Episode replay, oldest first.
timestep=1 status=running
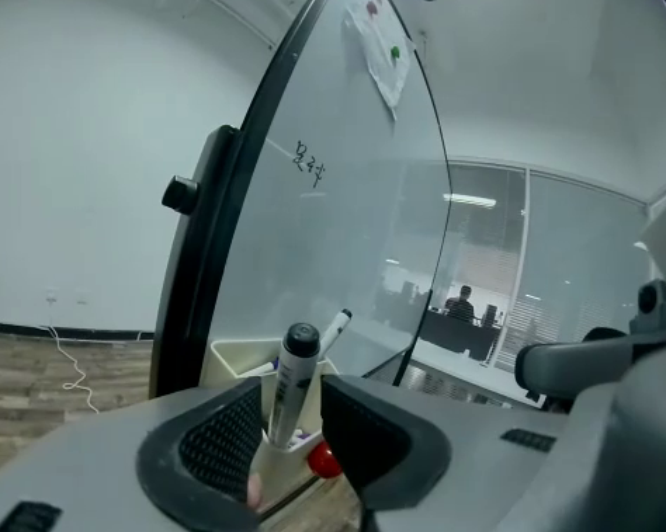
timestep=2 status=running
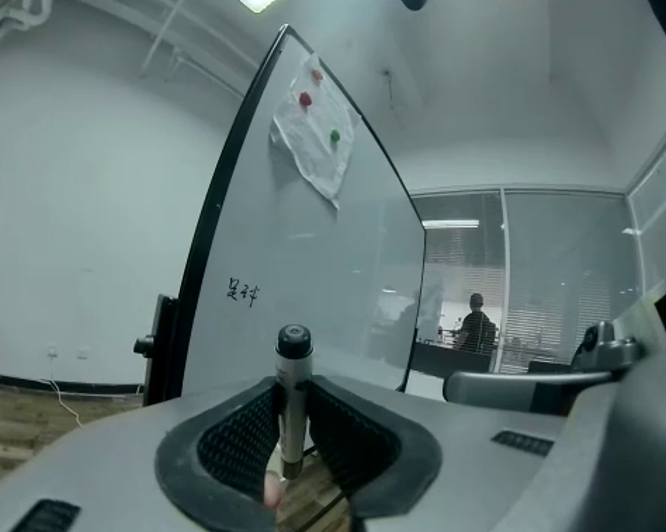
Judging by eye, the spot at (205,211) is 0.205 m from the camera.
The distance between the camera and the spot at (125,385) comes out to 1.117 m.
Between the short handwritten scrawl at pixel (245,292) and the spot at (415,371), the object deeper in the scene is the spot at (415,371).
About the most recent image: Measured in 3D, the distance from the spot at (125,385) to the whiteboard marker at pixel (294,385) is 2.217 m.
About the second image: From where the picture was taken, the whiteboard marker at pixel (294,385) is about 0.089 m away.
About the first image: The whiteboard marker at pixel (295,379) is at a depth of 0.093 m.
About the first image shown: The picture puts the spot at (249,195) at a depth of 0.156 m.
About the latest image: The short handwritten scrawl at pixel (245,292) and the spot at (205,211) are 0.111 m apart.
